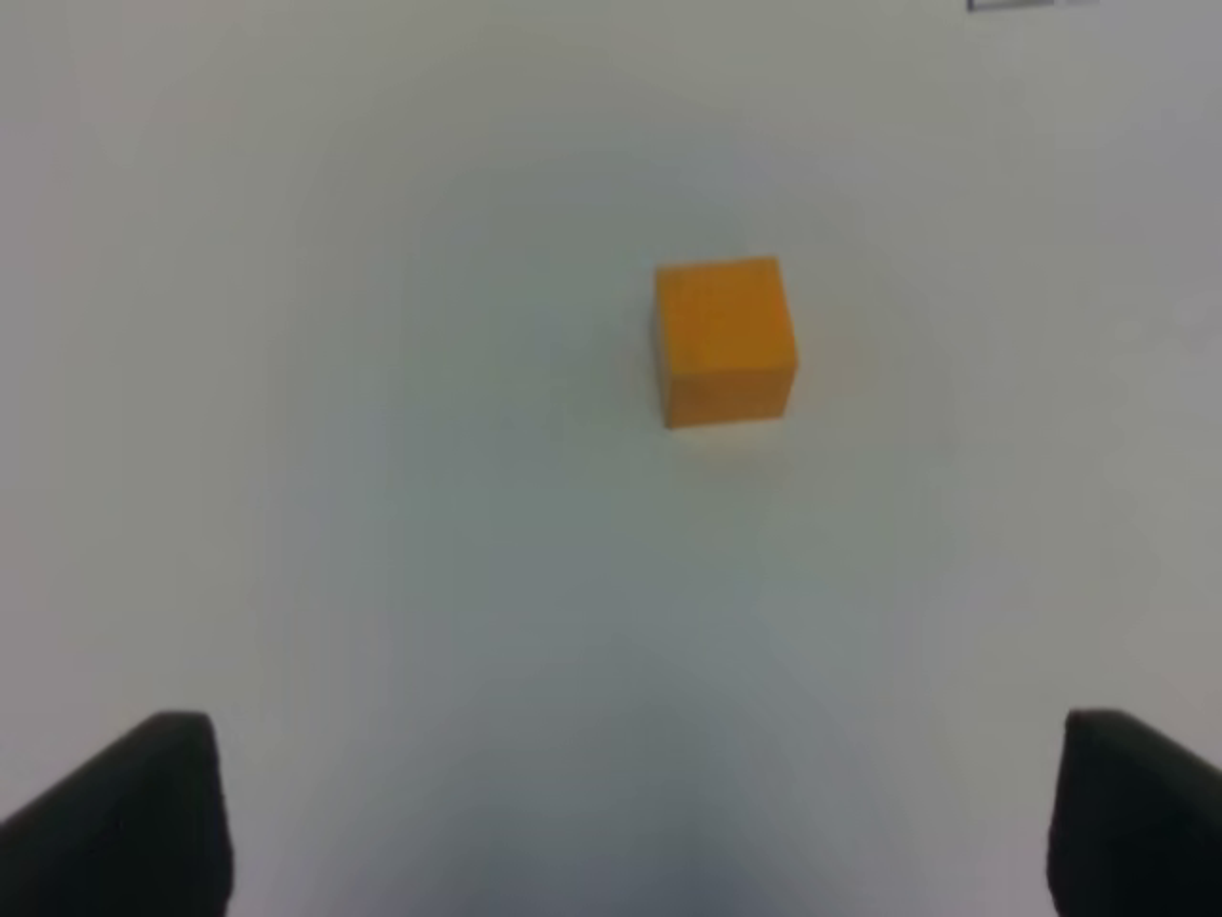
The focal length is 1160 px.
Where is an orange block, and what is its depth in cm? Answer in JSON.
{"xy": [728, 352], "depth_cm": 36.5}
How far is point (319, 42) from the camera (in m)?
0.489
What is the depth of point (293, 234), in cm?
44.0
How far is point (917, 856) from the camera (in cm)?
33.3
